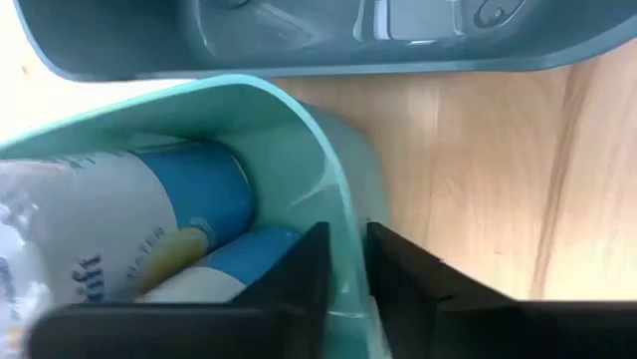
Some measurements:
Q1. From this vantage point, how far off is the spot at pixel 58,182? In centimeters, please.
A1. 9.8cm.

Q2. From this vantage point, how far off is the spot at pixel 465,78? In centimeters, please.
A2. 13.7cm.

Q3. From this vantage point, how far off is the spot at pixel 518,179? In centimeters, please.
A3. 13.6cm.

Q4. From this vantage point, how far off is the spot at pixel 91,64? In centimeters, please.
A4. 13.0cm.

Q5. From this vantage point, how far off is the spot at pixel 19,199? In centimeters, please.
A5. 8.9cm.

